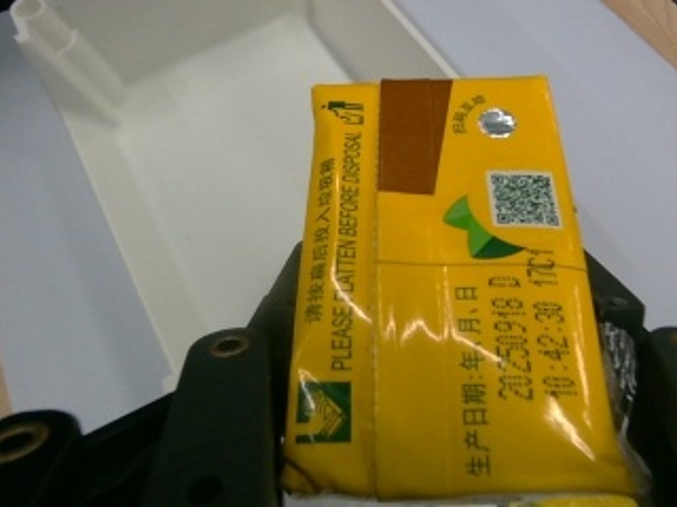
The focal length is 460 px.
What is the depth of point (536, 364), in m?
0.068
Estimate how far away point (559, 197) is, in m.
0.080
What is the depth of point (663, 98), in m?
0.334
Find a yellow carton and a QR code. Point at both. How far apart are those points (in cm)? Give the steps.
Yellow carton: at (449, 406), depth ~ 6.6 cm
QR code: at (521, 189), depth ~ 8.1 cm
Gap in the image plane ~ 3.6 cm
Depth gap = 8.1 - 6.6 = 1.5 cm
Distance = sqrt(gap in the image plane**2 + depth gap**2) = sqrt(3.6**2 + 1.5**2) = 3.9 cm
